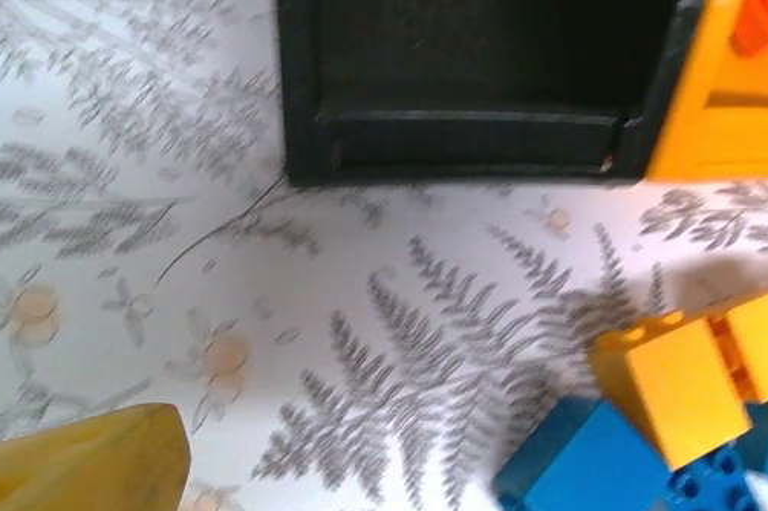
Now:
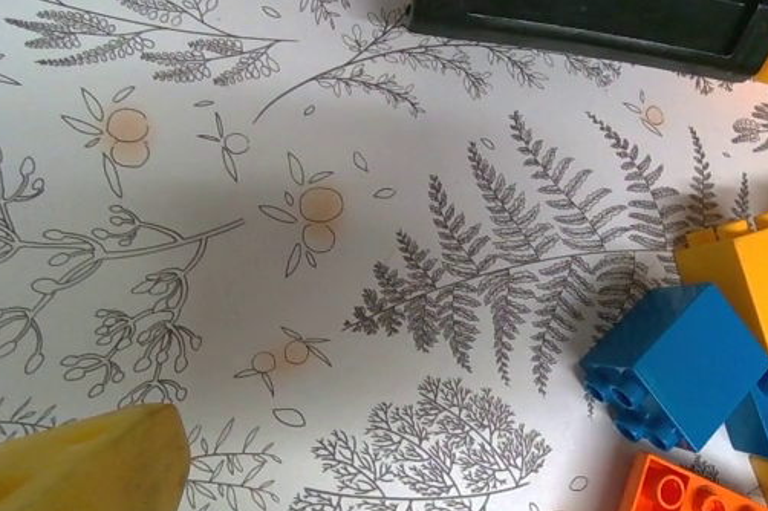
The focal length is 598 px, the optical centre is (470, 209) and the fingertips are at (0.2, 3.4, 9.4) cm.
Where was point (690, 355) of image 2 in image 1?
[584, 478]
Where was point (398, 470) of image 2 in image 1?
out of view
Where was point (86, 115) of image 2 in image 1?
out of view
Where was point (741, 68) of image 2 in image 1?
[624, 175]
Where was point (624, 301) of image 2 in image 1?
[536, 411]
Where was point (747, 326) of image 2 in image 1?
[643, 439]
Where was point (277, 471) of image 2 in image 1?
out of view
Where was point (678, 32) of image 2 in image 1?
[553, 154]
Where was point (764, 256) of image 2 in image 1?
[658, 364]
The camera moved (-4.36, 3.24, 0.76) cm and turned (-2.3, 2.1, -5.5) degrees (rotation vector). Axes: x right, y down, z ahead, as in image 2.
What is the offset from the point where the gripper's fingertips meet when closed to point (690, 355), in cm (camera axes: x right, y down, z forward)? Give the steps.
Same point in image 1: (584, 478)
Lens distortion: small
Corrected for the turn = (584, 478) rotated by (2.3, -2.1, 5.5) degrees = (535, 457)
Parallax in x = 535 - 690 = -155 px
Pixels from centre = 535 - 470 = 65 px
Depth = (focal length * move right - pixels from centre * move ahead) / parallax = (598 * (-4.36) - 65 * 0.76) / (-155) = (-2607.28 - 49.4) / (-155) = -2656.68 / (-155) = 17.1 cm
Right of the camera = (x - centre x) * depth / focal length = (690 - 470) * 17.1 / 598 = 6.3 cm
Down from the camera = (y - centre y) * depth / focal length = (355 - 209) * 17.1 / 598 = 4.2 cm
Offset = (right, down, depth) - fingertips = (6.3, 4.2, 17.1) - (0.2, 3.4, 9.4) = (6.1, 0.8, 7.7) cm
Would the fingertips close on that exact spot? no
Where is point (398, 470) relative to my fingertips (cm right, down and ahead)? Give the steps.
Same point in image 1: out of view, so can't triangulate
Depth by eye ~ 17.1 cm
Right of the camera = (x - centre x) * depth / focal length = (398 - 470) * 17.1 / 598 = -2.1 cm
Down from the camera = (y - centre y) * depth / focal length = (470 - 209) * 17.1 / 598 = 7.5 cm
Offset = (right, down, depth) - fingertips = (-2.1, 7.5, 17.1) - (0.2, 3.4, 9.4) = (-2.3, 4.1, 7.7) cm
Would the fingertips close on that exact spot? no
